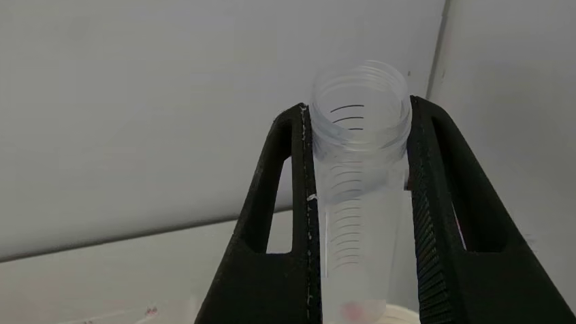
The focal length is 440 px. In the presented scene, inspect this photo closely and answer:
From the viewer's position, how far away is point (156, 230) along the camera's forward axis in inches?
15.85

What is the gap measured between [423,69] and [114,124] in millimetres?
224

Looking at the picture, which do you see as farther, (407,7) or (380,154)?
(407,7)

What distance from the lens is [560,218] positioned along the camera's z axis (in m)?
0.216

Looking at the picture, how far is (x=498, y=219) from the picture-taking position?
0.109 metres

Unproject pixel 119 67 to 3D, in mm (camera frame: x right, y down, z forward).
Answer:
(-103, -58, 279)

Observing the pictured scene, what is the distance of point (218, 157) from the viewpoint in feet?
1.154

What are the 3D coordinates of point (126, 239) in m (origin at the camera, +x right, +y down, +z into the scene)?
(-0.140, 0.067, 0.403)

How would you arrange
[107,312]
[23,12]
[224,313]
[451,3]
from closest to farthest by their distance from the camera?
[224,313] → [23,12] → [451,3] → [107,312]

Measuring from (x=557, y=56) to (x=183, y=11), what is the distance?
20.1 cm

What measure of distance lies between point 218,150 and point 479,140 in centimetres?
19.0

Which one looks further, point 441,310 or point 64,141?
point 64,141

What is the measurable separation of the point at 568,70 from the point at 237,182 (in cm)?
26.0

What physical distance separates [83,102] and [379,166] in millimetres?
219

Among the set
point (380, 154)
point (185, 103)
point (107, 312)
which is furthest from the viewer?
point (107, 312)

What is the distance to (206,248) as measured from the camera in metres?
0.382

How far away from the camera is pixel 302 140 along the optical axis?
5.80 inches

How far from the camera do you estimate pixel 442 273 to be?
0.327ft

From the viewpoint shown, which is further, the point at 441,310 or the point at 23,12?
the point at 23,12

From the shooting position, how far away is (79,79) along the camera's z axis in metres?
0.280

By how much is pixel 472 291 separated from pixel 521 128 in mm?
174

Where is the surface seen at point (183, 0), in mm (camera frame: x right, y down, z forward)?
(-59, -92, 253)

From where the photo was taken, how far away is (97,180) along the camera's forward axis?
348 millimetres
